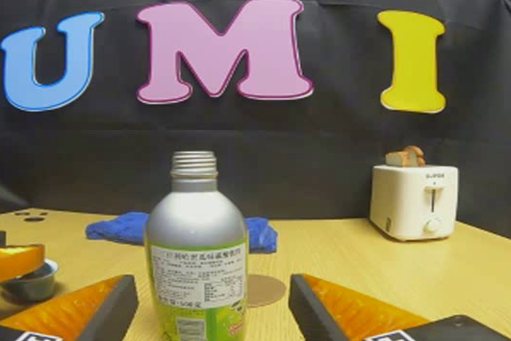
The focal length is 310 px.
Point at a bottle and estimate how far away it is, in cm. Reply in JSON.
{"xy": [196, 239], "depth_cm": 17.5}
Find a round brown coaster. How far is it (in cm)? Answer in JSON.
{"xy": [265, 289], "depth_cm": 34.9}
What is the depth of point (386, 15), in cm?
53.2
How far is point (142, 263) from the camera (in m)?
0.442
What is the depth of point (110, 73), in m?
0.650
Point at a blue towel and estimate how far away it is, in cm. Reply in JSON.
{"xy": [119, 229], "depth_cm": 57.3}
